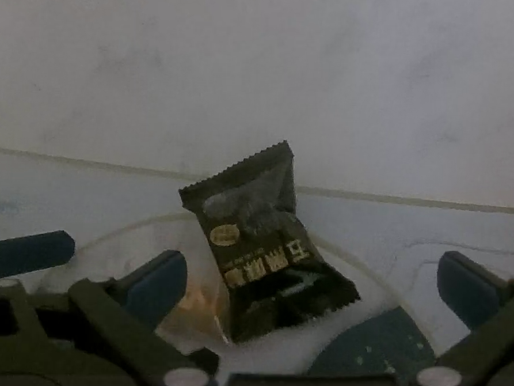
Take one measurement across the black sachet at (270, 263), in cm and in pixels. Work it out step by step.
Actual size ≈ 7.6 cm
Edges: (226, 169), (298, 324)
Size in pixels = √((298 - 226)² + (324 - 169)²) = 171 px
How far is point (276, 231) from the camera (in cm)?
17.2
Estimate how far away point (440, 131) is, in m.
0.231
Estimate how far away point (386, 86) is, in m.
0.251
